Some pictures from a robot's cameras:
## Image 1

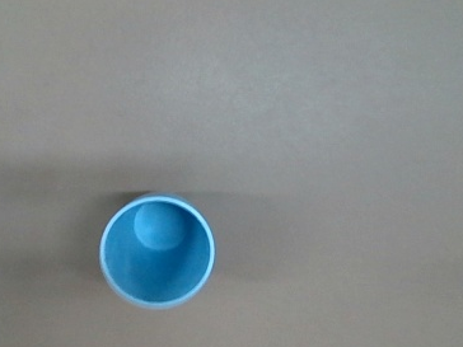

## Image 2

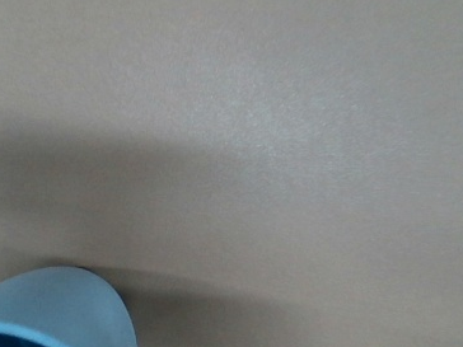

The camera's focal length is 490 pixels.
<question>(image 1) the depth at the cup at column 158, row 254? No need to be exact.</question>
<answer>The depth is 16 inches.</answer>
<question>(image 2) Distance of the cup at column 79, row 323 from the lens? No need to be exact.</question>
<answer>5 inches, roughly.</answer>
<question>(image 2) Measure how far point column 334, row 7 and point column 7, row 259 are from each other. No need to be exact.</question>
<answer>Roughly 7 inches in a straight line.</answer>
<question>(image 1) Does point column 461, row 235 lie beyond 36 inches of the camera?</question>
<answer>Nope</answer>
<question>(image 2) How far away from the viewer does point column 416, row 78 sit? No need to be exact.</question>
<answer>Looks like 9 inches.</answer>
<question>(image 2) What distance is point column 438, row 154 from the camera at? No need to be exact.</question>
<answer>Estimated at 9 inches.</answer>
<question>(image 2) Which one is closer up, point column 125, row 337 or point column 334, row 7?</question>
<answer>Point column 125, row 337 is nearer.</answer>
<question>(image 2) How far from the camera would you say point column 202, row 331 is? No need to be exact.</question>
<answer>Depth: 9 inches.</answer>
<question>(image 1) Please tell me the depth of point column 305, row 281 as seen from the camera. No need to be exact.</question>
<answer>Somewhere near 17 inches.</answer>
